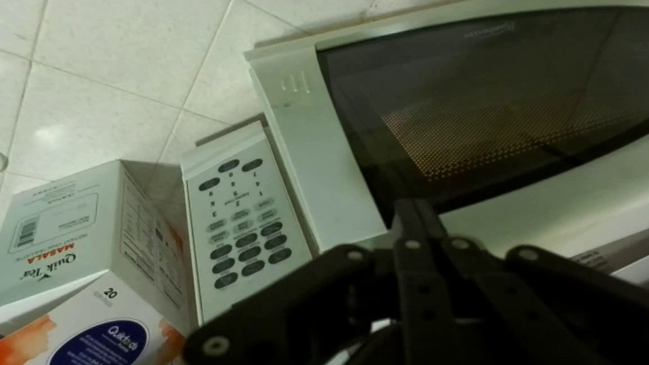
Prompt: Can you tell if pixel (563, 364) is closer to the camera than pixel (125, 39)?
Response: yes

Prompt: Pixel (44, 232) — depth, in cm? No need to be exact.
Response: 33 centimetres

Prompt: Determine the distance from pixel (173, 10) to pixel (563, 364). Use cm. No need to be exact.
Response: 33 centimetres

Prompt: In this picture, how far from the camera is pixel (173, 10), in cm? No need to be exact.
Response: 31 centimetres

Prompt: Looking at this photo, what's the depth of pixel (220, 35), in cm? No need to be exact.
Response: 34 centimetres

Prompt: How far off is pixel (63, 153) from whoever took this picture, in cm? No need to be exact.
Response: 36 centimetres

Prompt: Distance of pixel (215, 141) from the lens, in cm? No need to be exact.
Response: 37 centimetres

